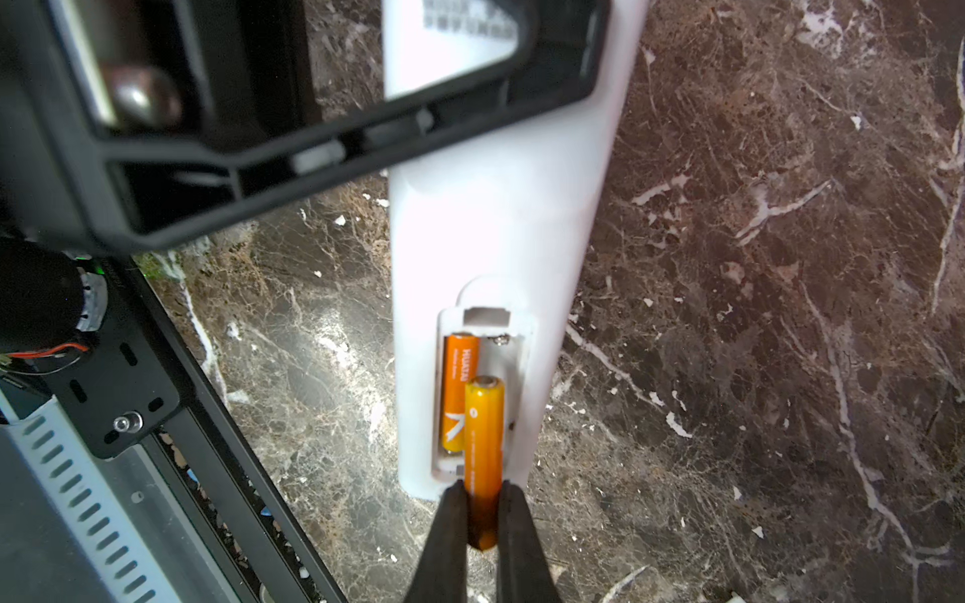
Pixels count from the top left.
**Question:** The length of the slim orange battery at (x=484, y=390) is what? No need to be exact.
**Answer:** 0.04 m

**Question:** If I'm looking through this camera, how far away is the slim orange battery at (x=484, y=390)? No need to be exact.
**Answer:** 0.08 m

